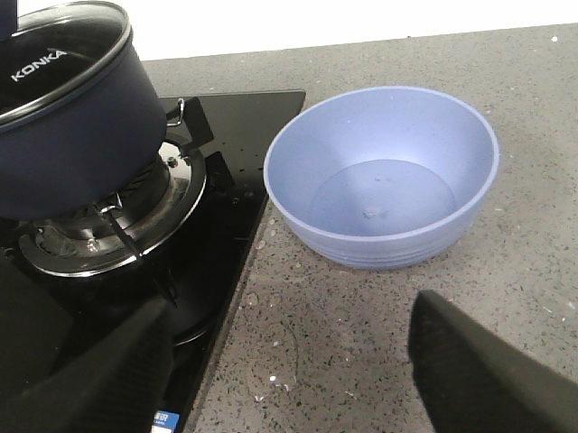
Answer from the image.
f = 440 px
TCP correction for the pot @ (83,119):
Left: 13.0 cm; up: 2.4 cm
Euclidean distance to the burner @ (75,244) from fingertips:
31.3 cm
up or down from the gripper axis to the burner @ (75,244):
Down
